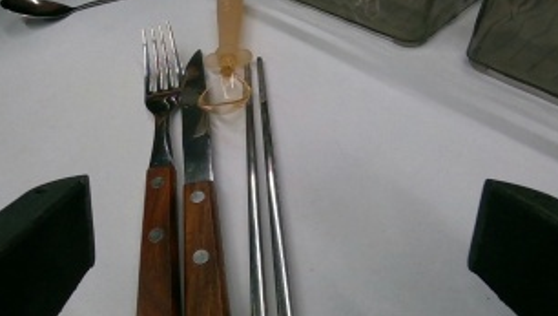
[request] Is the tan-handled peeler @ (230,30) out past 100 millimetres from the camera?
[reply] Yes.
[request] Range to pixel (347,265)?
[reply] 144 millimetres.
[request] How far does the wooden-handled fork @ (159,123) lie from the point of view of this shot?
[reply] 197 millimetres.
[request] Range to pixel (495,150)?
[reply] 172 millimetres.
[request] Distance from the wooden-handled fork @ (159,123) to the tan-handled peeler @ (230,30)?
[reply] 77 millimetres.
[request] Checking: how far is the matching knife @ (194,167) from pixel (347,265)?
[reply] 76 millimetres.
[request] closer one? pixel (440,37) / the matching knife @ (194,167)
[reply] The matching knife @ (194,167).
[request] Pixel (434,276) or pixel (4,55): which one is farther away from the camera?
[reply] Pixel (4,55).
